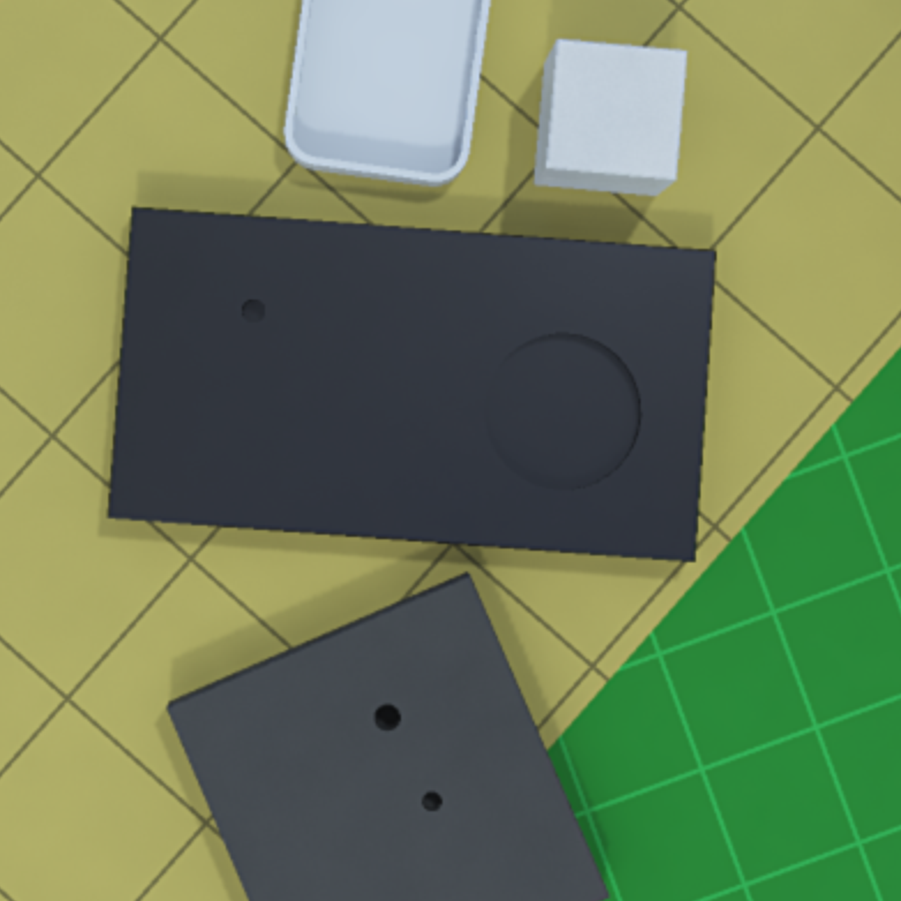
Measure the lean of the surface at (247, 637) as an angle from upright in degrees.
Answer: 90
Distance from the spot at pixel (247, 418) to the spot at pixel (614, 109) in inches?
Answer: 4.3
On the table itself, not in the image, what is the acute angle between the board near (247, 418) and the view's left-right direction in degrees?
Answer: 4
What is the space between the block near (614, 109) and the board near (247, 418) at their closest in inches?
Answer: 0.5
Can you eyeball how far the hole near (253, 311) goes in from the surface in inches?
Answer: 0.2
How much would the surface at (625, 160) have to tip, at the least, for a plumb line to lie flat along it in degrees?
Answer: 89
